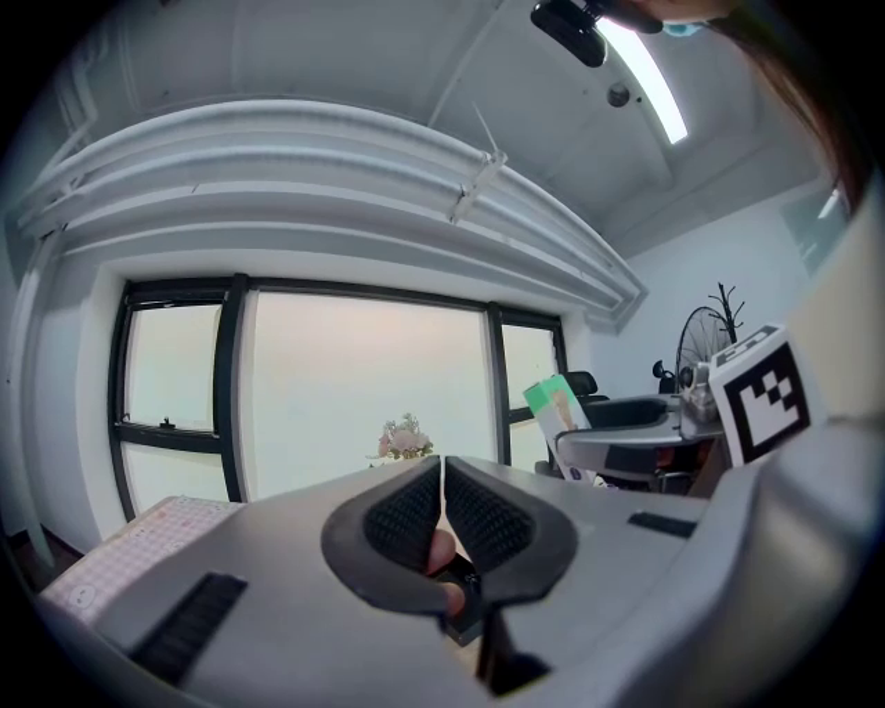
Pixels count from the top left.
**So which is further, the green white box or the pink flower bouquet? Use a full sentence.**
In this photo, of the green white box and the pink flower bouquet, the more distant one is the pink flower bouquet.

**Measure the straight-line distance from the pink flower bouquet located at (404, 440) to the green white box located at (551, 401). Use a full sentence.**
The direct distance between the pink flower bouquet located at (404, 440) and the green white box located at (551, 401) works out to 21.0 inches.

